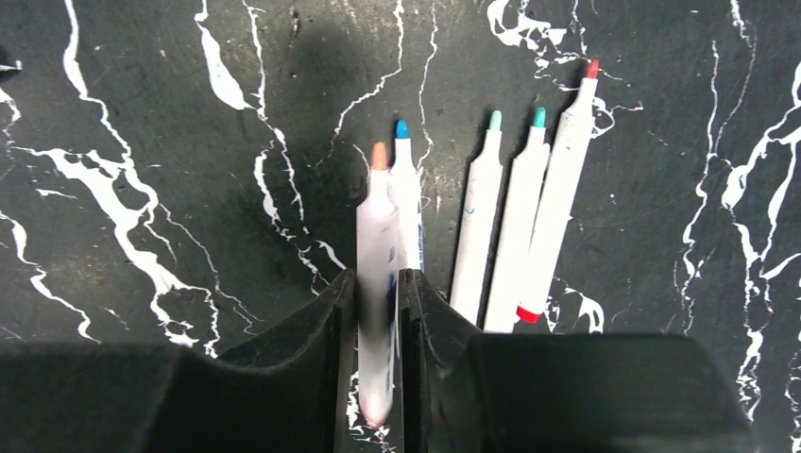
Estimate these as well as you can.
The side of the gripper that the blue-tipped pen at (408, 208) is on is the right.
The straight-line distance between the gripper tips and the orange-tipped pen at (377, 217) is 2.4 centimeters.
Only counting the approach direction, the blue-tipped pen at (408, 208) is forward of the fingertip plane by 2.8 centimeters.
